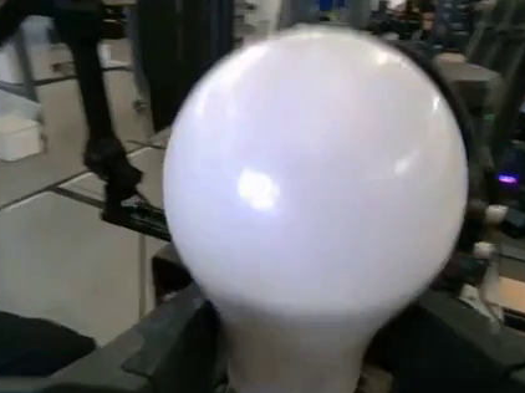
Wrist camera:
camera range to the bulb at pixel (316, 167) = 0.06 m
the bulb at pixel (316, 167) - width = 0.05 m
